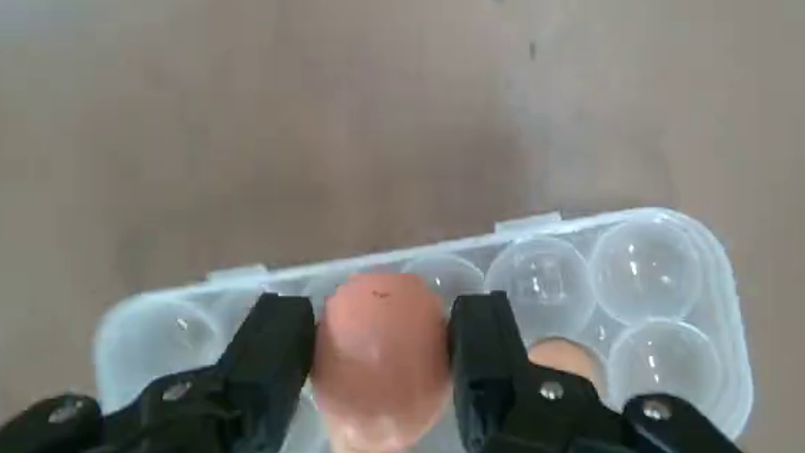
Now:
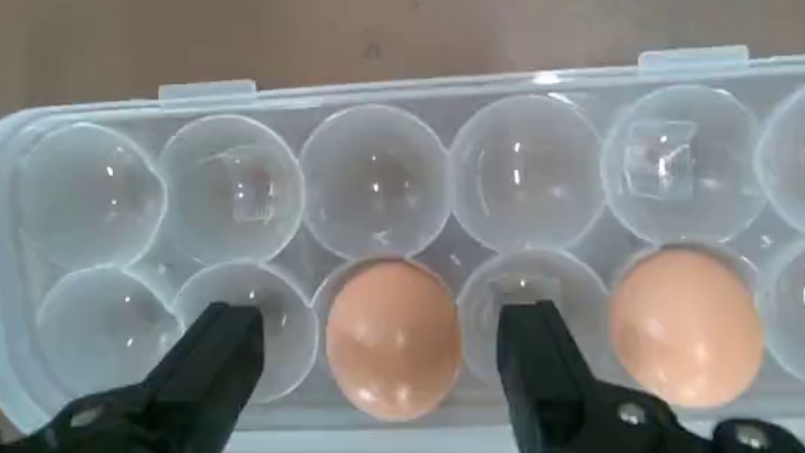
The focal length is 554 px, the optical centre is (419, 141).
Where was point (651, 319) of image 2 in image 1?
hidden
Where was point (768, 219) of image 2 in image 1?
[602, 317]
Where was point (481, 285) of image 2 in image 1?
hidden
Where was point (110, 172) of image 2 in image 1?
[184, 325]
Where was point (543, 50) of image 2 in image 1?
[451, 213]
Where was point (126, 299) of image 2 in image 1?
hidden
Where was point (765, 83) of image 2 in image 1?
[579, 233]
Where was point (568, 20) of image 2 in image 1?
[465, 191]
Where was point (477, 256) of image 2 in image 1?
hidden
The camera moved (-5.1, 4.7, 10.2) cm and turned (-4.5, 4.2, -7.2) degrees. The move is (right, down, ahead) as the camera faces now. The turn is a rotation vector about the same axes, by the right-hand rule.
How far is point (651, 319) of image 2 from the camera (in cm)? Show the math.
Same point in image 1: hidden, so can't triangulate
Depth ≈ 15.5 cm
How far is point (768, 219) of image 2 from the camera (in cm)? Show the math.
Same point in image 1: (602, 317)
Lens distortion: small
Corrected for the turn = (602, 317) rotated by (4.5, -4.2, 7.2) degrees = (535, 285)
Shift in x = 535 − 768 = -233 px
Pixels from centre = 535 − 419 = 116 px
Depth = (focal length × move right − pixels from centre × move ahead) / shift = (554 × (-5.1) − 116 × 10.2) / (-233) = (-2825.4 − 1183.2) / (-233) = -4008.6 / (-233) = 17.2 cm
